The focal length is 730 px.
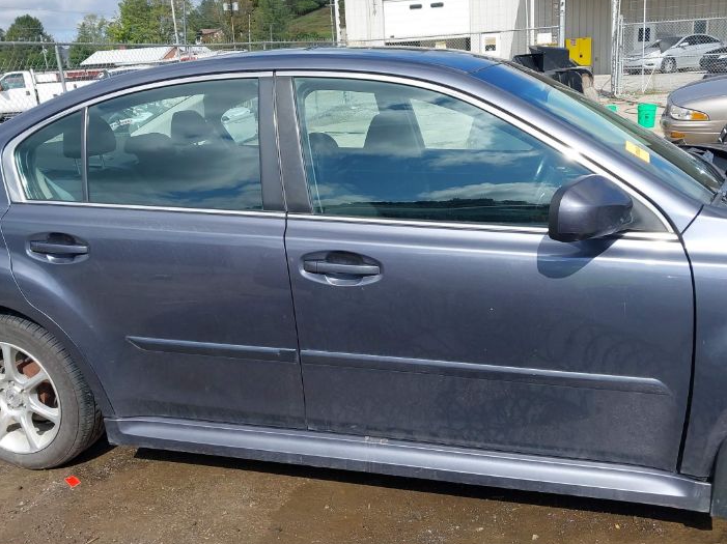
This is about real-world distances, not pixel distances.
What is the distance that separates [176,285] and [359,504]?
113 centimetres

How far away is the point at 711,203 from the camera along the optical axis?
2.46 m

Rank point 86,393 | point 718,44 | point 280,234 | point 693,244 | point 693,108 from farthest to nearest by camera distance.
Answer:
point 718,44 > point 693,108 > point 86,393 > point 280,234 > point 693,244

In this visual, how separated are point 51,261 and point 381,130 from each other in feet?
4.60

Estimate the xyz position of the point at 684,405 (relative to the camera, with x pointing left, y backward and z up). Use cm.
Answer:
(-103, -231, -43)

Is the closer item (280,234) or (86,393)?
(280,234)

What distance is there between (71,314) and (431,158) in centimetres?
155

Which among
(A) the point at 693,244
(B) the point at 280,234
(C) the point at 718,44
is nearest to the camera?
(A) the point at 693,244

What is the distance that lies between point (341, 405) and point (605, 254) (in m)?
1.10

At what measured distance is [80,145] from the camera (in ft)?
9.92

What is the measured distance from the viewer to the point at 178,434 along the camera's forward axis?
2.99 meters

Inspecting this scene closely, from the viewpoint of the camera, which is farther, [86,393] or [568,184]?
[86,393]

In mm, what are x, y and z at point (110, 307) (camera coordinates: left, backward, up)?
(982, -2882, -137)

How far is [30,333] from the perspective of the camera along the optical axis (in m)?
3.08

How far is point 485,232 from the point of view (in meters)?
2.44

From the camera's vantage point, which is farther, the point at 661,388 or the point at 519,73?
the point at 519,73

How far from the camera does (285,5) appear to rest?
2973 inches

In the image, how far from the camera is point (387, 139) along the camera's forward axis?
269 cm

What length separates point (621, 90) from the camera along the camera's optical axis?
19.2 m

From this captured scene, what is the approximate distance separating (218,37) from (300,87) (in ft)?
145

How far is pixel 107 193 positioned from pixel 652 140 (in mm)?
2241

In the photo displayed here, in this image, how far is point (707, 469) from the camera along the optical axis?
7.75 feet

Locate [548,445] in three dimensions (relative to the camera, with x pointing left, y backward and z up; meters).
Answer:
(-0.64, -2.51, -0.60)
